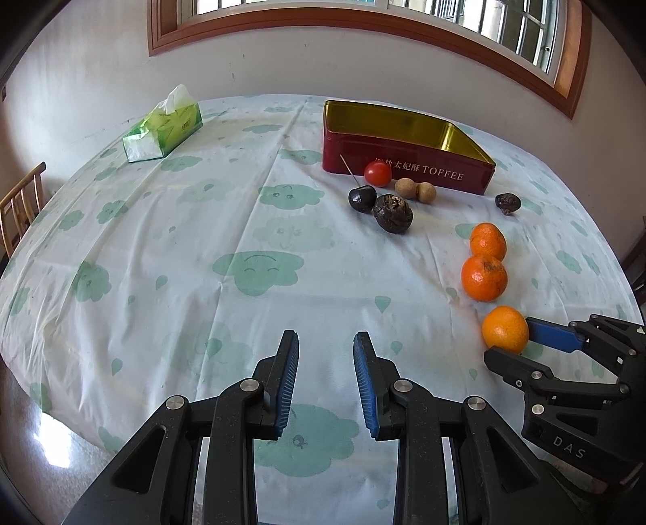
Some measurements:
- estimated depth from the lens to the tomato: 24.9 cm
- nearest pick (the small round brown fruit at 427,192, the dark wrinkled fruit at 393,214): The dark wrinkled fruit
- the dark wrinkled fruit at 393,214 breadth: 3.7 cm
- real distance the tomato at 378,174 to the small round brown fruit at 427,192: 5.7 cm
